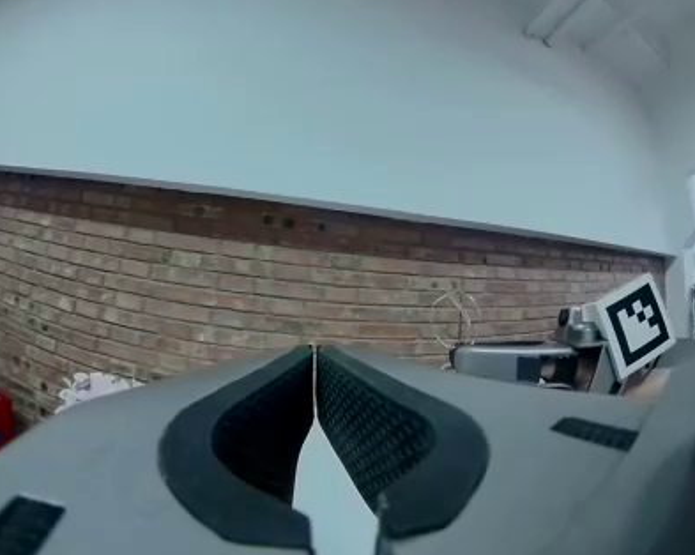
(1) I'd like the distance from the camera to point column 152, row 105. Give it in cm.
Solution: I'd say 60.6cm.
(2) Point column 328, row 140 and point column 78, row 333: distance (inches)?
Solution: The distance is about 42.8in.
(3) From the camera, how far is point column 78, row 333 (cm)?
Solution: It's 66.1cm away.
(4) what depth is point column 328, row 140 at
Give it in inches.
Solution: The camera is 30.3in from point column 328, row 140.
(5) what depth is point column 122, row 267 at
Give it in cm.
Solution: Depth: 71.1cm.
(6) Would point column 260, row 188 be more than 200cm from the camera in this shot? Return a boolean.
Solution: false
